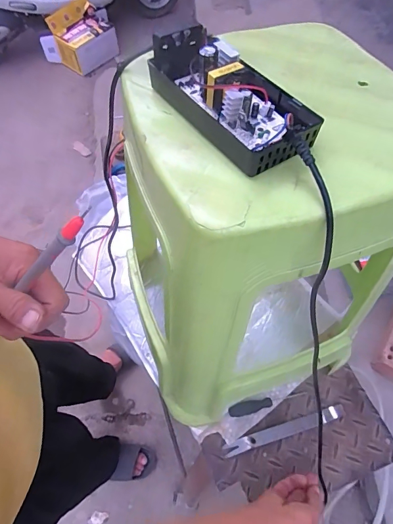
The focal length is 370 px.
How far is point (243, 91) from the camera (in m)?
0.311
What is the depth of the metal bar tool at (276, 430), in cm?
63.7
